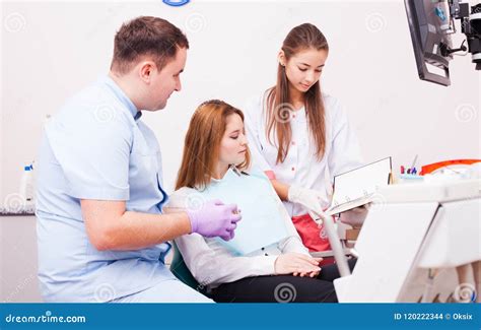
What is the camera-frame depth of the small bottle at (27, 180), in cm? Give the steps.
Opposite edges: (27, 164), (26, 202)
True size parallel to the image plane ≈ 18.3 cm
Size in the image = √((27 - 26)² + (202 - 164)²) = 38 px
Focal length ≈ 570 px
Distance from the camera = focal length × true size / size in the image = 570 × 18.3 / 38 = 274.5 cm
